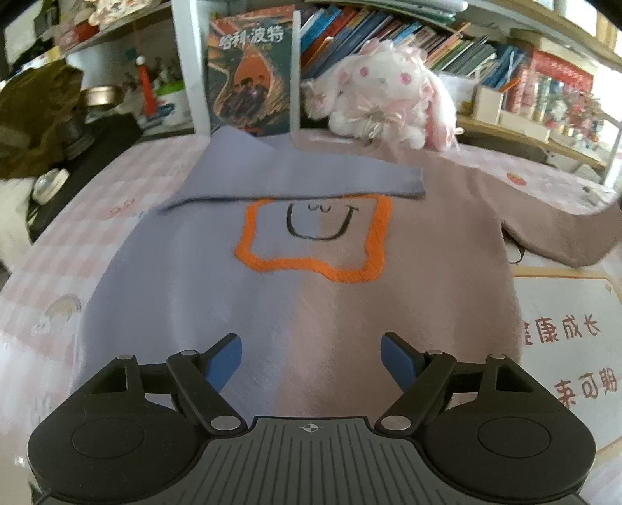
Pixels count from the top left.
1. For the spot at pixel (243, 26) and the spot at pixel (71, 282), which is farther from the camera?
the spot at pixel (243, 26)
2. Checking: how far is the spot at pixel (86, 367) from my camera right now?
around 0.170m
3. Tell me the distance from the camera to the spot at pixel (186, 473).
around 0.041m
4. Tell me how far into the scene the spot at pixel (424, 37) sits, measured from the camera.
around 0.392m
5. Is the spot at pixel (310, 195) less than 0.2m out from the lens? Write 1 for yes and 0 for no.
0
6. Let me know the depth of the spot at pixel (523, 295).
around 0.216m
